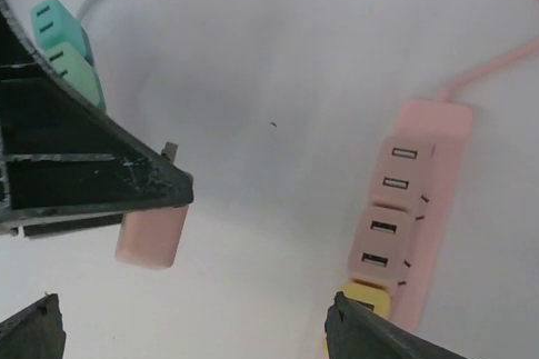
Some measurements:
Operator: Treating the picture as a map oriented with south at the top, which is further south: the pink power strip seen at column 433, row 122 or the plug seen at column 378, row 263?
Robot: The pink power strip.
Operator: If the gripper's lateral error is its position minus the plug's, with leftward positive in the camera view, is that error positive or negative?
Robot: Positive.
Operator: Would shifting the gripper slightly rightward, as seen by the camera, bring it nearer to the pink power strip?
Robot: Yes.
